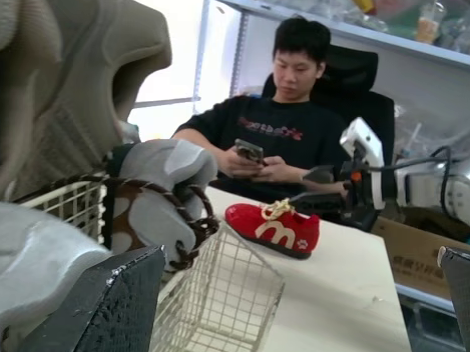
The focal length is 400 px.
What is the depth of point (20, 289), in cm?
12.4
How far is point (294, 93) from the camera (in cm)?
130.9
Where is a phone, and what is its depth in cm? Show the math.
Location: (253, 153)
Edge pixels: (236, 146), (263, 156)
Span in the image = sqrt((263 - 236)^2 + (156 - 146)^2) = 29 px
Physical span ≈ 7.5 cm
Distance from the camera = focal length * physical span / span in the image = 400 * 7.5 / 29 = 103.4 cm
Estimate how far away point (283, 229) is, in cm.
61.5
